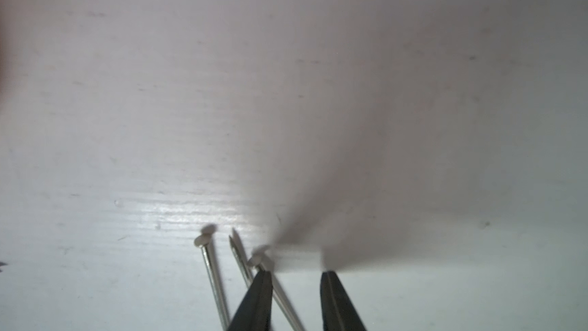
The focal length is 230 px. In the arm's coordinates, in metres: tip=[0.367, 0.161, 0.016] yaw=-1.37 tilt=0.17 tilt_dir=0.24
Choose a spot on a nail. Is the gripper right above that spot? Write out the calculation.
Nail: pixel (205, 240)
Going straight down, the gripper lands at: (296, 265)
Error right in the picture ≈ -0.040 m
Error up in the picture ≈ 0.013 m
Picture right, in the arm's axes = (cos(yaw), sin(yaw)) = (cos(-1.37), sin(-1.37)) = (0.199, -0.980)
Picture up, in the arm's axes = (-sin(yaw), cos(yaw)) = (0.980, 0.199)
Move = error right × picture right + error up × picture up = -0.040 × (0.199, -0.980) + 0.013 × (0.980, 0.199) = (0.005, 0.042) m
New position = tip + move = (0.367, 0.161) + (0.005, 0.042) = (0.372, 0.203) m
Distance to move = √(0.005² + 0.042²) = 0.042 m
Lined up (within 0.02 m)? 0.042 ≥ 0.02, so no
